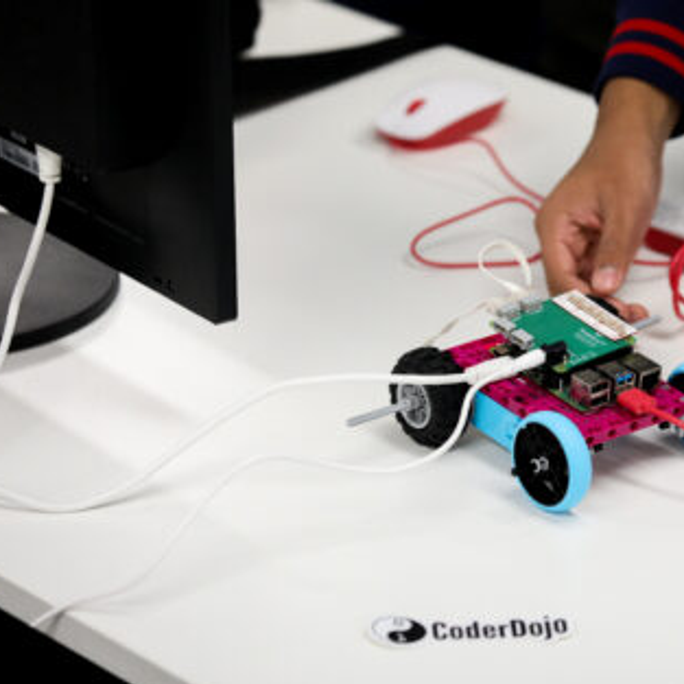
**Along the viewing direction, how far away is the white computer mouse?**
Its depth is about 63.9 inches.

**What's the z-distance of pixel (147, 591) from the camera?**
It's 44.7 inches away.

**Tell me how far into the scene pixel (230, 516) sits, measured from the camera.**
About 47.0 inches from the camera.

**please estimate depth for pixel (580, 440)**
About 46.9 inches from the camera.

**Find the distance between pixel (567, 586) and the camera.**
Looks like 45.5 inches.

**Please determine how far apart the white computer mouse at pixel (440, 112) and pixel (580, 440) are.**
Just about 19.8 inches.

